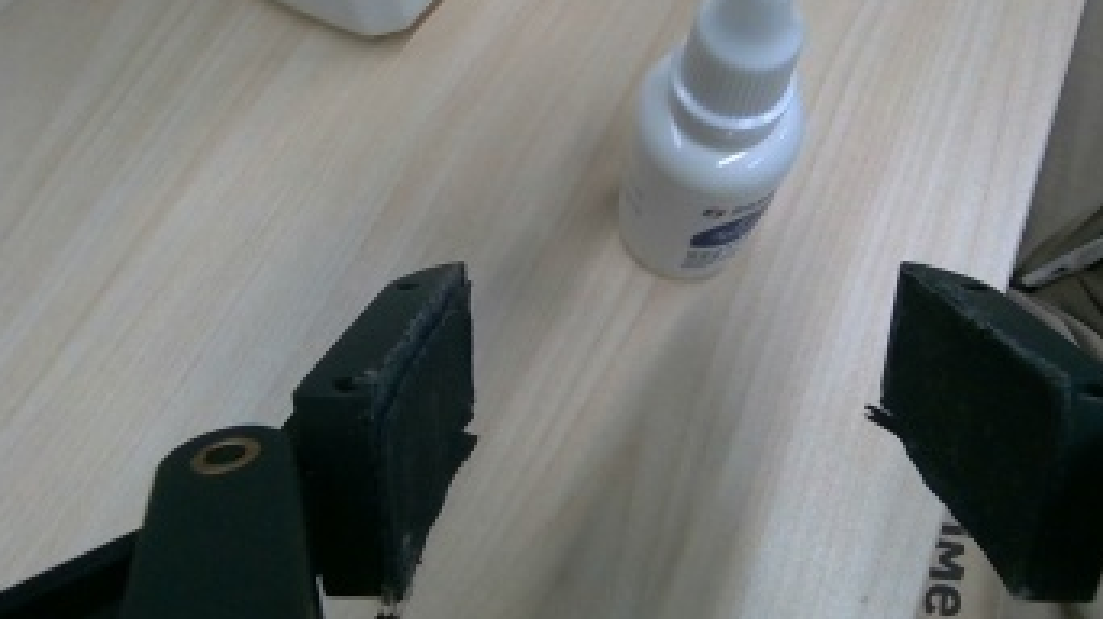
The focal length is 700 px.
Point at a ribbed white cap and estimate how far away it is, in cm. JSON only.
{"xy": [746, 53], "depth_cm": 9.6}
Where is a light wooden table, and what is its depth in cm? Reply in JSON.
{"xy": [178, 169], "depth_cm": 16.5}
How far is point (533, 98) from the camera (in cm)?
17.6
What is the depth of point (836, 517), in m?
0.148
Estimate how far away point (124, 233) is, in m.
0.159
